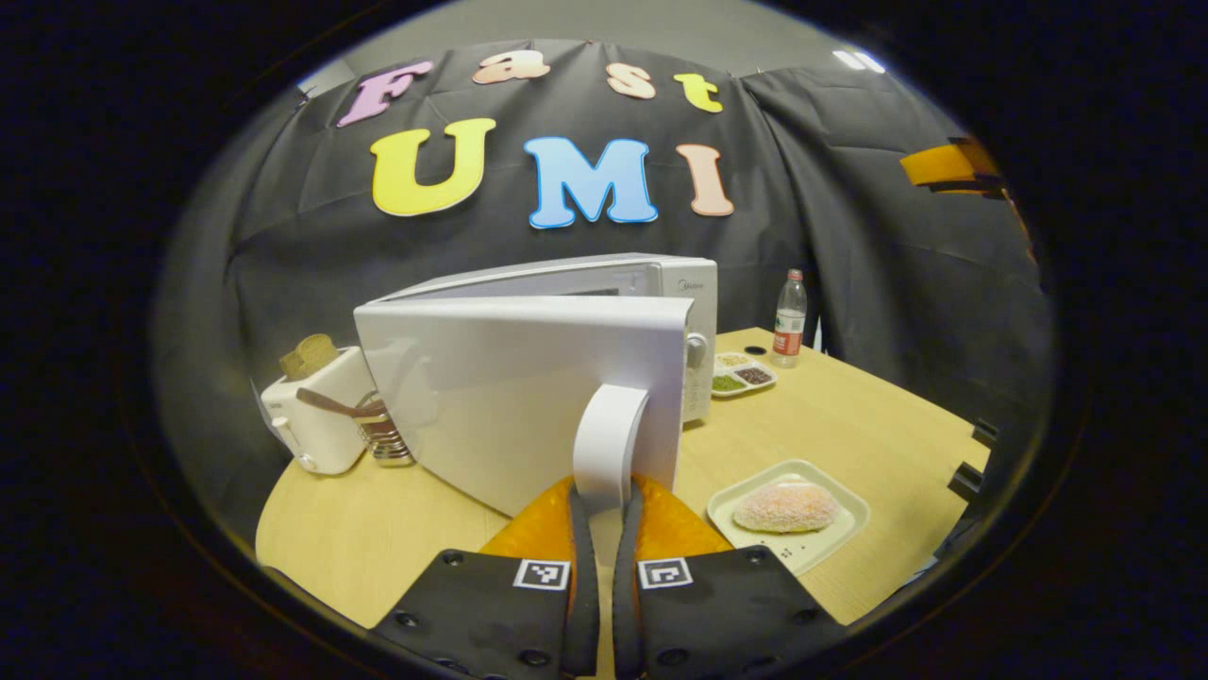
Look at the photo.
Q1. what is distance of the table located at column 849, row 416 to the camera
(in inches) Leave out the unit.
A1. 15.2

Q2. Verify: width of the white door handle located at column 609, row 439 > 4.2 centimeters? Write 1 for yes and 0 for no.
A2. 0

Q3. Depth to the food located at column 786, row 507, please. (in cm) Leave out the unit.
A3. 22.8

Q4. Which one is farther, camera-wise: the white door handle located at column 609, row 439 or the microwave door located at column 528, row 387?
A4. microwave door

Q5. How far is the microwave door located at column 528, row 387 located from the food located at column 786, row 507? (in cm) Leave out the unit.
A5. 29.4

